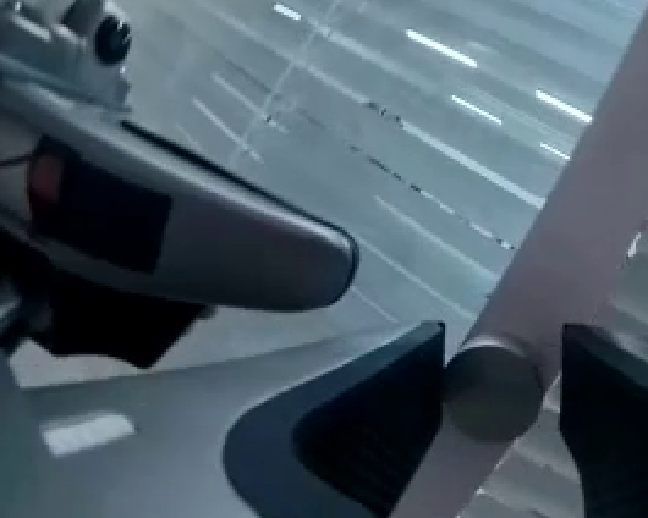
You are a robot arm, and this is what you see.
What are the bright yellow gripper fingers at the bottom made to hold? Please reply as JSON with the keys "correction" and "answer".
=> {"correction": "The gripper fingers are black, not bright yellow", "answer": "They look made for gripping objects, and a pale rod with a round grey end is between them"}
Find which of point (x=473, y=20) and point (x=526, y=326) lies farther from the camera. Use a full sentence.
=> Comparing point (x=526, y=326) and point (x=473, y=20), the more distant object is point (x=473, y=20).
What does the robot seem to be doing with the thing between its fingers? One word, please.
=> Grasping
What distance is the blind rod @ (x=497, y=389) from the camera at, in mm? Roughly is fine. Use a full sentence.
=> The range from the camera to the blind rod @ (x=497, y=389) is 99mm.
What's the distance between the blind rod @ (x=497, y=389) and point (x=575, y=81), in mm? Roughly is fine. Use a full sentence.
=> The actual distance between the blind rod @ (x=497, y=389) and point (x=575, y=81) is close to 129mm.
what depth is point (x=377, y=74) at
I need it in mm. Roughly is fine. Use a full sentence.
=> The image puts point (x=377, y=74) at a depth of 173mm.
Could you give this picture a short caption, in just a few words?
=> Gripper beside a slanted pale rod
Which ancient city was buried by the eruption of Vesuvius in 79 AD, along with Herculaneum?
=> Pompeii
